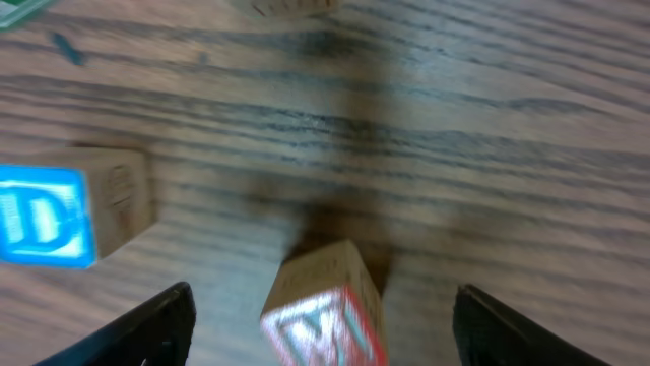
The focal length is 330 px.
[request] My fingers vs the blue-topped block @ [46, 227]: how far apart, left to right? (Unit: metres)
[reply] 0.078 m to the left
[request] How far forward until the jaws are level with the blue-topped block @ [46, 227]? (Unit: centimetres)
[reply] ~0.6 cm
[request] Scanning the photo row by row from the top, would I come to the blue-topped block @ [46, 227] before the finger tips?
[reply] yes
